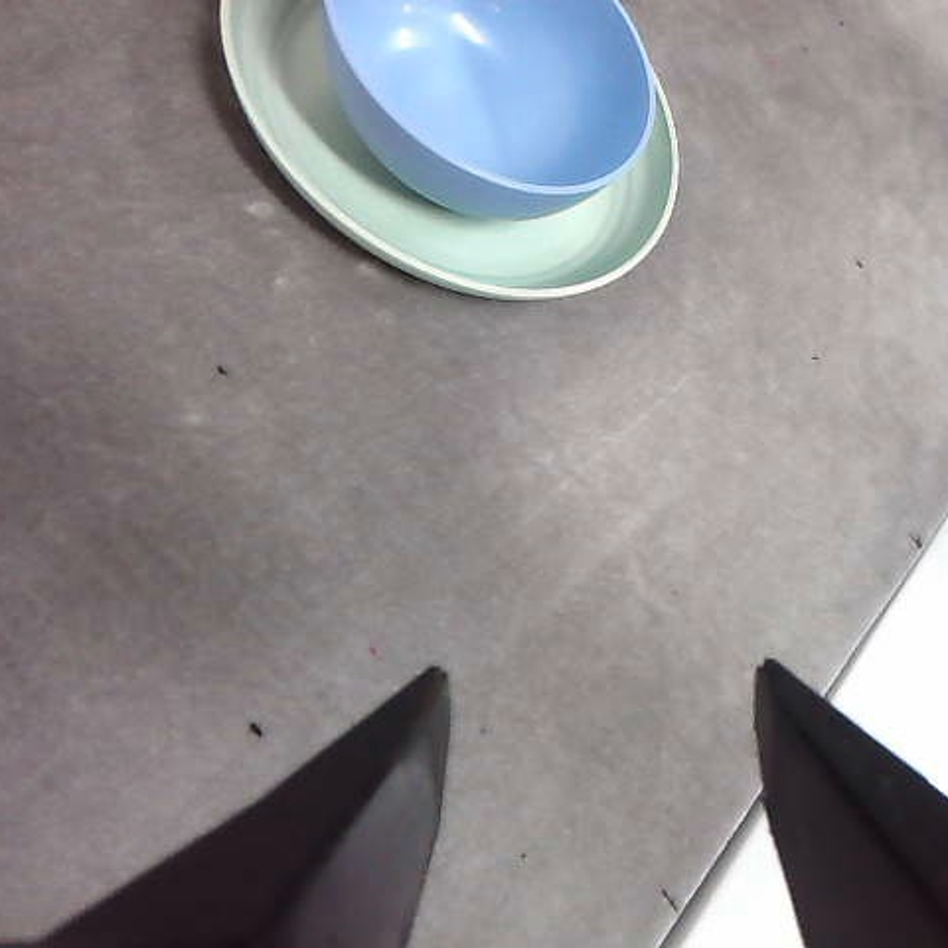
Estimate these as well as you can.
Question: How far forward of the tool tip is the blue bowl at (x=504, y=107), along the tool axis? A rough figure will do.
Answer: 34 centimetres

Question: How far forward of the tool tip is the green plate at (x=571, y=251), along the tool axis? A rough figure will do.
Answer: 31 centimetres

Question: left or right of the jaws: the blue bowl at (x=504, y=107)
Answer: Left

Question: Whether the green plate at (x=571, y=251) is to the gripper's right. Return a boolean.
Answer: False

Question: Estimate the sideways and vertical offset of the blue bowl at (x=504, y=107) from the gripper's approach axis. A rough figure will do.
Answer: Left: 5 centimetres, up: 8 centimetres

